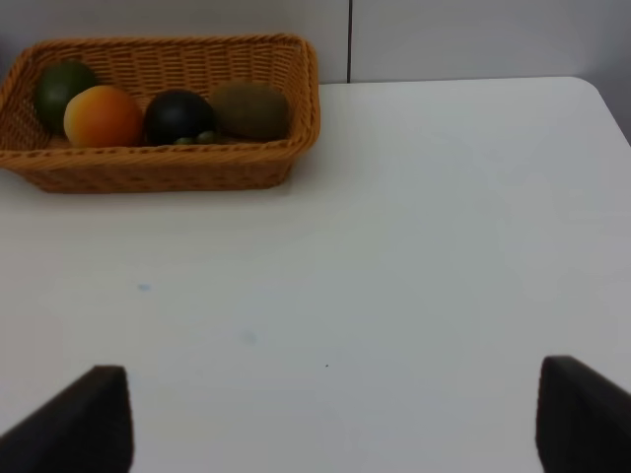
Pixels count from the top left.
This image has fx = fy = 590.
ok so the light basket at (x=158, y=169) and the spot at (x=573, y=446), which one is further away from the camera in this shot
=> That's the light basket at (x=158, y=169).
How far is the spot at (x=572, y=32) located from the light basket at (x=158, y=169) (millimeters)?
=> It comes to 452 mm.
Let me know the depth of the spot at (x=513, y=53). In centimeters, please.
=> It's about 65.0 cm away.
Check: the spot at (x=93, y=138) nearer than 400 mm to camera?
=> No
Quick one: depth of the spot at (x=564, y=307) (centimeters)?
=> The camera is 45.4 cm from the spot at (x=564, y=307).
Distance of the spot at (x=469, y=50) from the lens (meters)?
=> 0.646 m, roughly.
